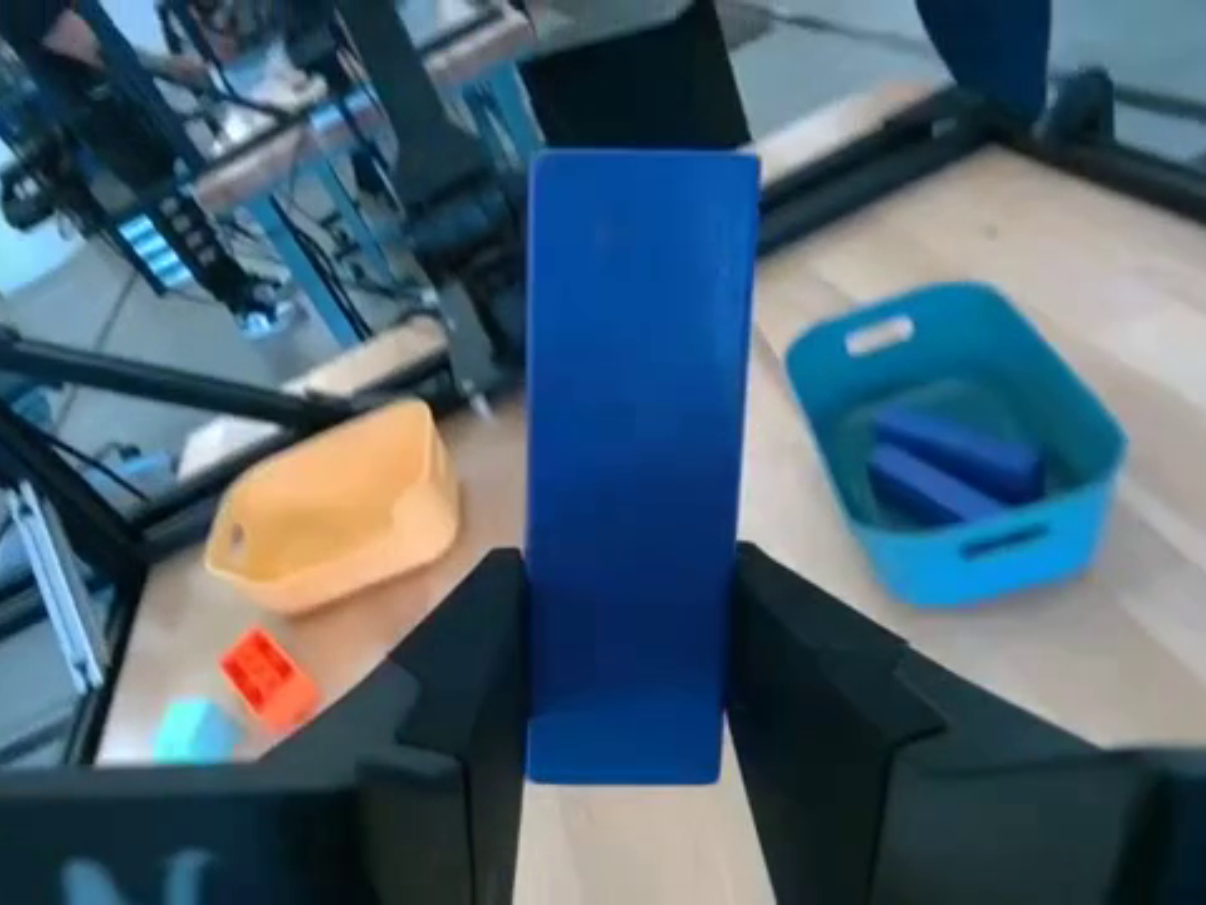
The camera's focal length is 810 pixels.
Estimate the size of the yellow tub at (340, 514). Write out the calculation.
Actual span ≈ 15.9 cm
Opposite edges: (206, 564), (449, 467)
Span in pixels = √((449 - 206)² + (564 - 467)²) = 262 px
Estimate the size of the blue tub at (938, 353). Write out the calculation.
Actual span ≈ 11.9 cm
Opposite edges: (838, 493), (1090, 391)
Span in pixels = √((1090 - 838)² + (493 - 391)²) = 272 px
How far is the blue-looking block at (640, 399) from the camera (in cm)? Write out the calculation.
Actual span ≈ 7.2 cm
Opposite edges: (633, 781), (646, 153)
Span in pixels = √((646 - 633)² + (781 - 153)²) = 628 px
Distance from the camera = focal length × actual span / span in pixels = 810 × 7.2 / 628 = 9.3 cm
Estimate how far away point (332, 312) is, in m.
1.865
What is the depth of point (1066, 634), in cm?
31.0
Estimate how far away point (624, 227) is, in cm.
8.6
